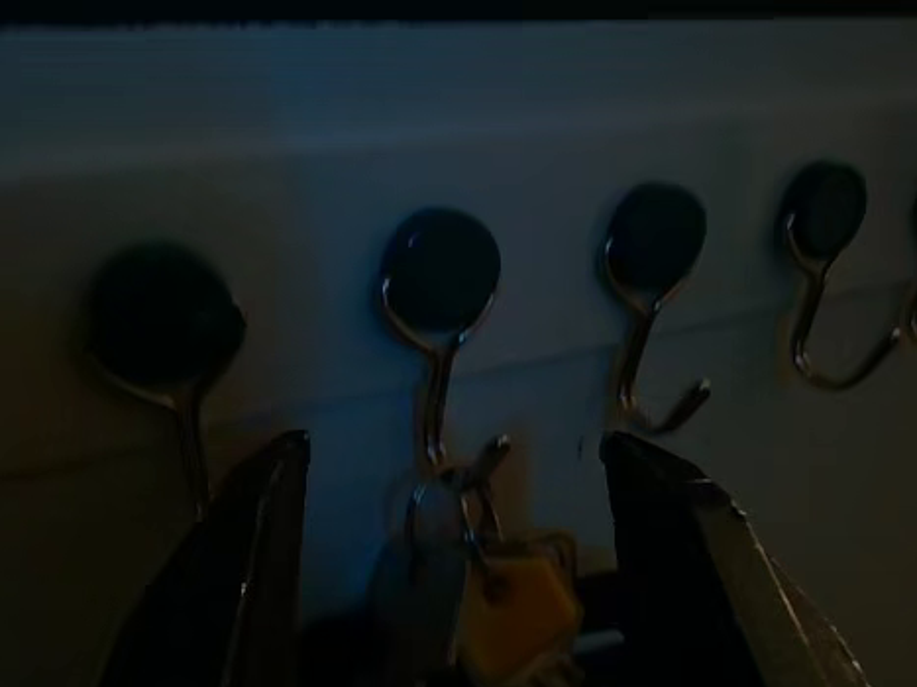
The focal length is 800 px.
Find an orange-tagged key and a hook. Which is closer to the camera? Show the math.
Orange-tagged key: pixel (521, 615), depth ~ 12.5 cm
Hook: pixel (825, 197), depth ~ 15.6 cm
Comparison: 12.5 < 15.6
Closer: orange-tagged key
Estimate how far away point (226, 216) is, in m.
0.111
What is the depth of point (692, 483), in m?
0.089
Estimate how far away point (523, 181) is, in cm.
13.0
